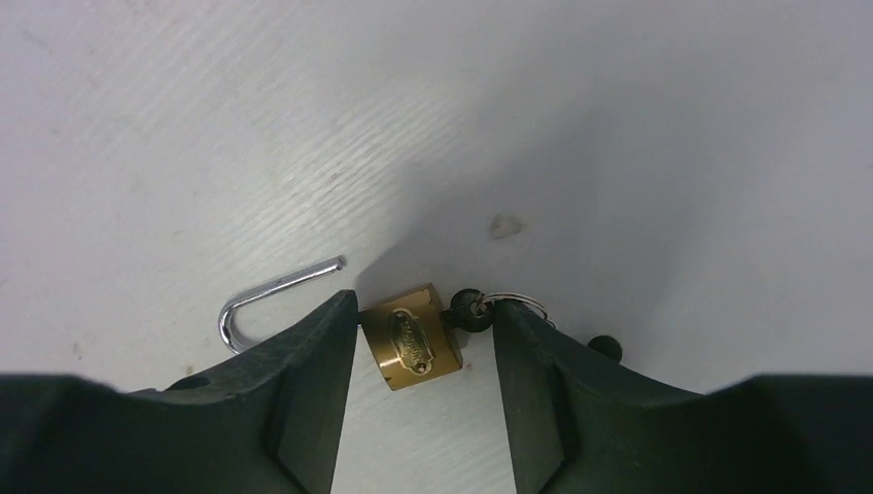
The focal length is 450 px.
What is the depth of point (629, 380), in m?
0.08
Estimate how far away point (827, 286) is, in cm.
14.2
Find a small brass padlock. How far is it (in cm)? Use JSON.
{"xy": [413, 344], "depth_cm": 14.4}
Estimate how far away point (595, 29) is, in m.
0.13
